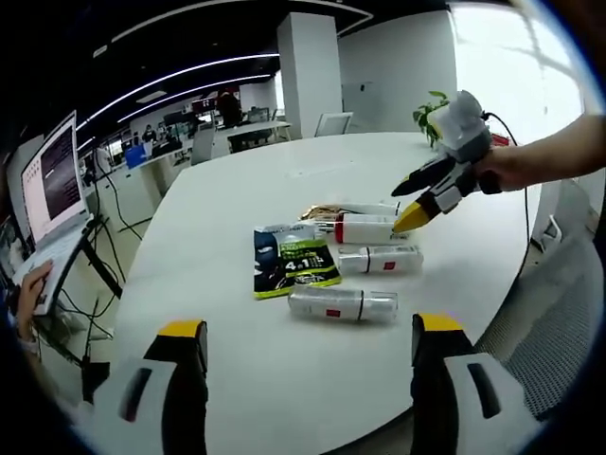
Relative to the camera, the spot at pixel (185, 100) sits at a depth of 4.155 metres.
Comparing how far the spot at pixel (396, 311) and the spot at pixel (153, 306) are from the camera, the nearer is the spot at pixel (396, 311).
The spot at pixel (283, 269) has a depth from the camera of 0.283 metres.
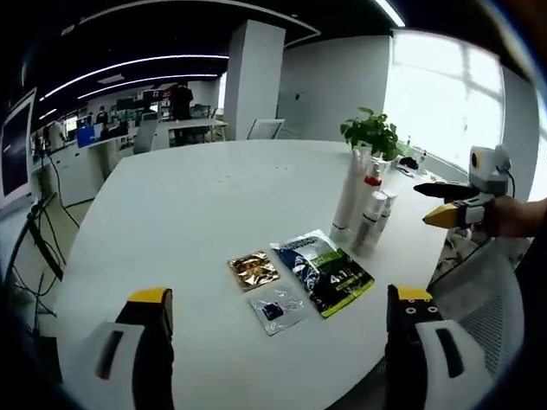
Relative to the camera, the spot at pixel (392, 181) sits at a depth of 0.776 metres.
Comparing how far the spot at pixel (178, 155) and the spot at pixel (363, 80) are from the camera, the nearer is the spot at pixel (178, 155).
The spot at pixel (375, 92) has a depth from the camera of 1.974 metres.
